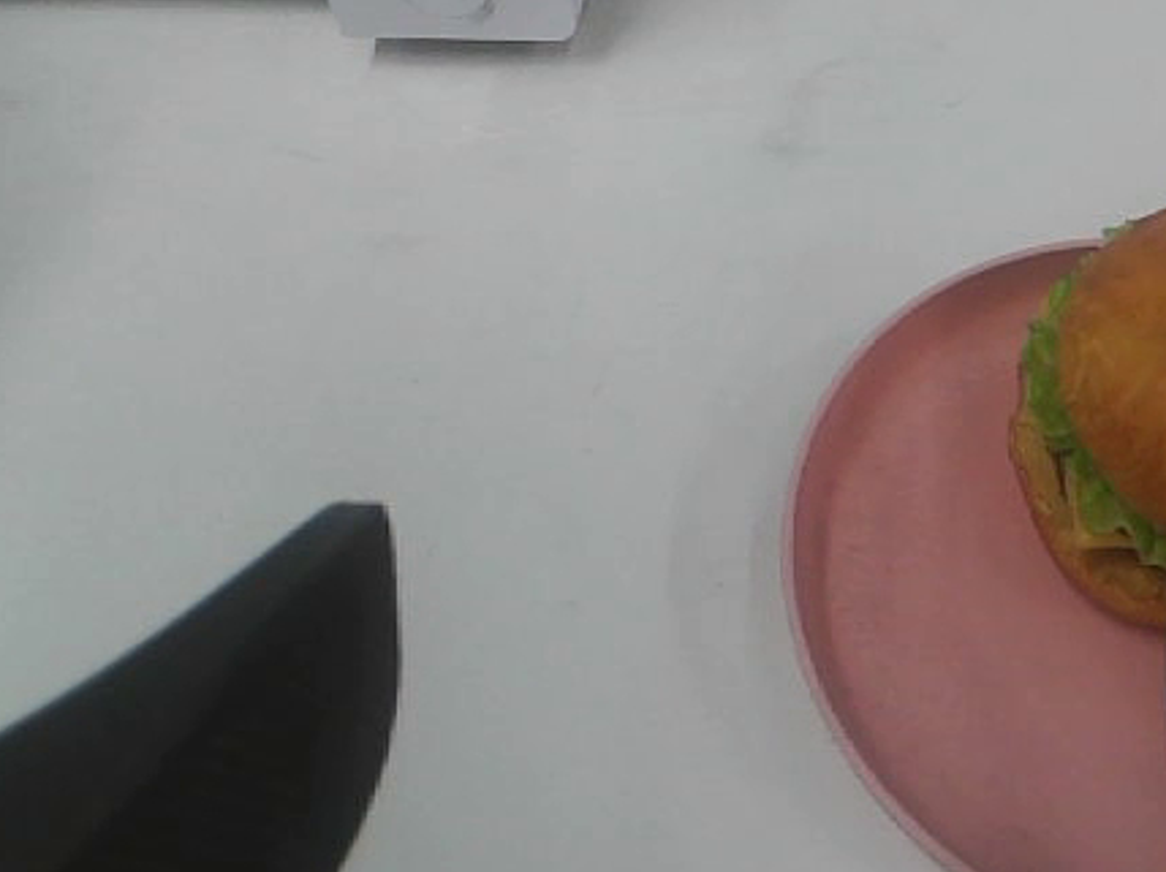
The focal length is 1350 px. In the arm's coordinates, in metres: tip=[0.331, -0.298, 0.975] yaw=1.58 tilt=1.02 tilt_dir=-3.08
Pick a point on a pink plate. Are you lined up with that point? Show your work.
Pink plate: pixel (925, 596)
Spot straight below the gripper: below the image
Offset right in the image ~ 0.022 m
Offset up in the image ~ 0.099 m
Image right, in the arm's axes = (cos(yaw), sin(yaw)) = (cos(1.58), sin(1.58)) = (-0.009, 1.000)
Image up, in the arm's axes = (-sin(yaw), cos(yaw)) = (-1.000, -0.009)
Move = offset right * image right + offset up * image up = 0.022 * (-0.009, 1.000) + 0.099 * (-1.000, -0.009) = (-0.099, 0.021) m
Goal = tip + move = (0.331, -0.298) + (-0.099, 0.021) = (0.232, -0.277) m
Distance to move = sqrt((-0.099)**2 + 0.021**2) = 0.101 m
Lined up (within 0.02 m)? 0.101 >= 0.02, so no
